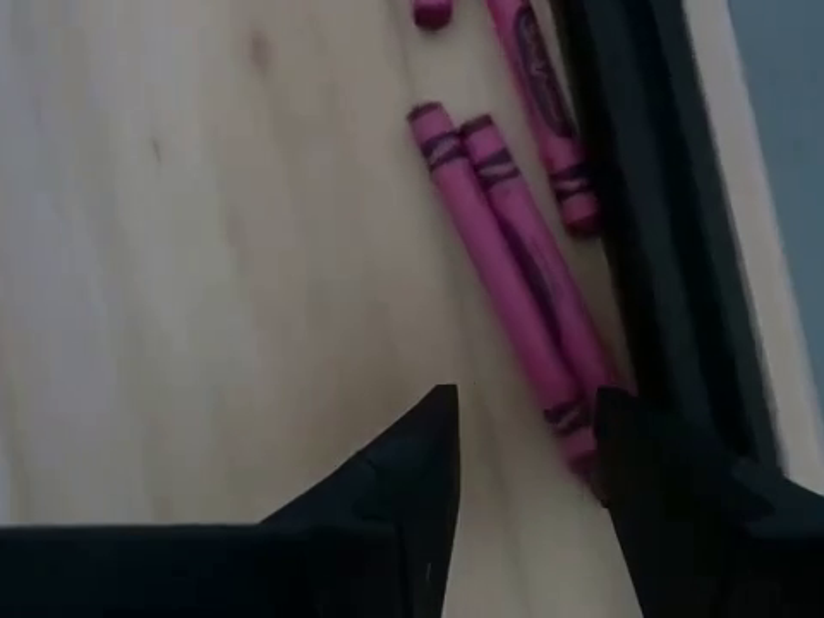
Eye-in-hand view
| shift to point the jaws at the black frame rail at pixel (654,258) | 25 mm right; 26 mm up |
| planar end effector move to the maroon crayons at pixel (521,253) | 2 mm left; 26 mm up |
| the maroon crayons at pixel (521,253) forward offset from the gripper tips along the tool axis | 20 mm |
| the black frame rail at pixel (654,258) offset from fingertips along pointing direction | 14 mm |
